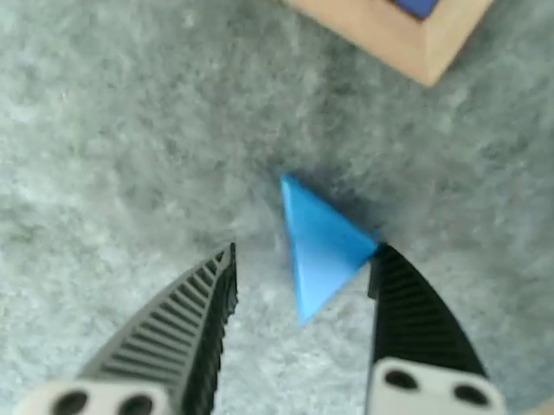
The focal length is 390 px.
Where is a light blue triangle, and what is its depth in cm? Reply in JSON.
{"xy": [320, 244], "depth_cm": 11.5}
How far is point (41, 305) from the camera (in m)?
0.136
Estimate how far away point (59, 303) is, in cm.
13.5
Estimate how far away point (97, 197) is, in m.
0.118
